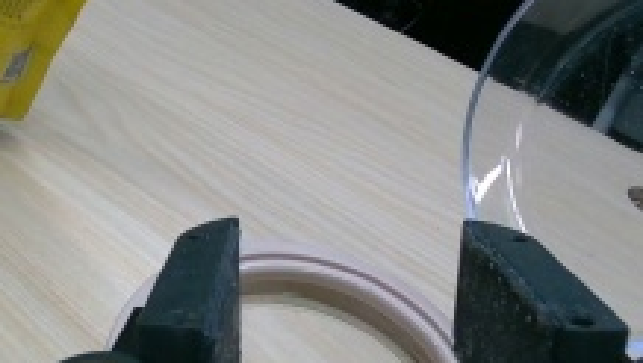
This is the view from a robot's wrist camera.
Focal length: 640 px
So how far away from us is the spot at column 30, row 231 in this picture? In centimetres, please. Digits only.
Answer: 26.5
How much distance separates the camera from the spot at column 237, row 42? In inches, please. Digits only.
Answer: 19.4
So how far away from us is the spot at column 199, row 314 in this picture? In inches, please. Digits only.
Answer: 2.9
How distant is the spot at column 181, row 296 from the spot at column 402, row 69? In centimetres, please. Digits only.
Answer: 48.2
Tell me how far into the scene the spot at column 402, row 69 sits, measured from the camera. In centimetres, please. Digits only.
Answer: 54.0
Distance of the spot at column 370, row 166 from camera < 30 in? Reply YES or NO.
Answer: YES
